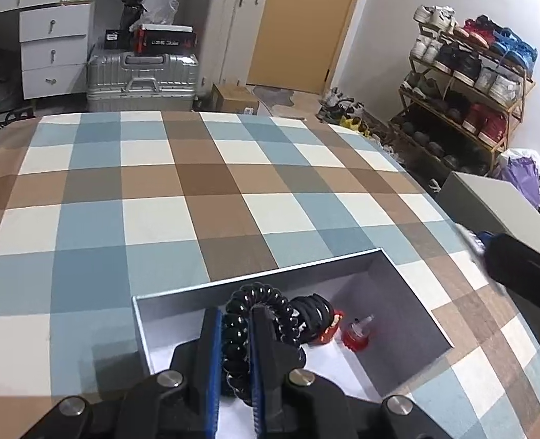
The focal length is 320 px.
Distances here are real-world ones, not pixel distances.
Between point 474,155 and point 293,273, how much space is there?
5.030ft

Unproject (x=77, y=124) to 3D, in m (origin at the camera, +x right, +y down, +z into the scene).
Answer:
(-0.273, -0.144, 0.381)

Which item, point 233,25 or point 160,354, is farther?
point 233,25

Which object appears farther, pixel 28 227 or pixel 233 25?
pixel 233 25

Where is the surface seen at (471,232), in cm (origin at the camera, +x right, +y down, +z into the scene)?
(33.4, 1.5, 44.5)

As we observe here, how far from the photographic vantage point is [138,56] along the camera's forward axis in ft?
3.548

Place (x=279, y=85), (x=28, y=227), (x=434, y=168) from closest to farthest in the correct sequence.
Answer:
(x=28, y=227) → (x=434, y=168) → (x=279, y=85)

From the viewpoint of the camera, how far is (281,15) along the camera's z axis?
184.0cm

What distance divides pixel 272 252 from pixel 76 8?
4.811ft

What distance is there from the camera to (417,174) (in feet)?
5.006

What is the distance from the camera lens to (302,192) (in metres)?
0.383

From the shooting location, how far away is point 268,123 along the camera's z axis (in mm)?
524

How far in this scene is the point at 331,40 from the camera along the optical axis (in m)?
2.103

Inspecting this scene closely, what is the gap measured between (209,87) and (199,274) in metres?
1.461

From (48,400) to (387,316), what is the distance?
0.247 meters

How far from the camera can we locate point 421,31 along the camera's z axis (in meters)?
1.355

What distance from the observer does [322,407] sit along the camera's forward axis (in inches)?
2.58
